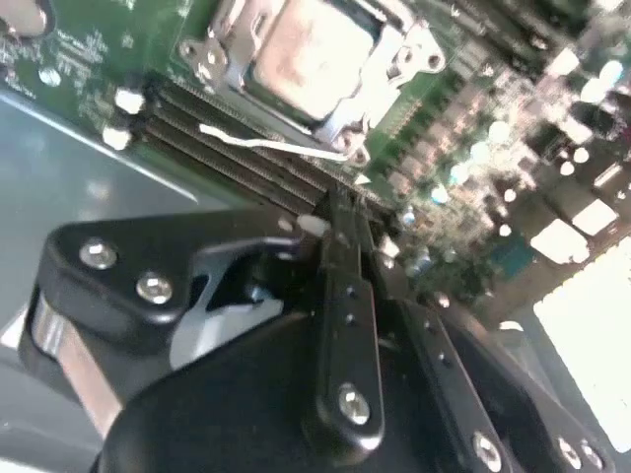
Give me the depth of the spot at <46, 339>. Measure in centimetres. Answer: Depth: 7.2cm.
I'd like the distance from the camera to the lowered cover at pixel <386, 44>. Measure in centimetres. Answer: Close to 16.5cm.
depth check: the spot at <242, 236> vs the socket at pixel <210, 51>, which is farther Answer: The socket at pixel <210, 51> is the more distant one.
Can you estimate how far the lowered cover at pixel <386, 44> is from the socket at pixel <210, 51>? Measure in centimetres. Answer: My estimate is 7.6cm.
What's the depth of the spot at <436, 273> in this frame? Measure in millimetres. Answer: Looks like 243mm.
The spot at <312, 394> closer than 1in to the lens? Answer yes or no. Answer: No
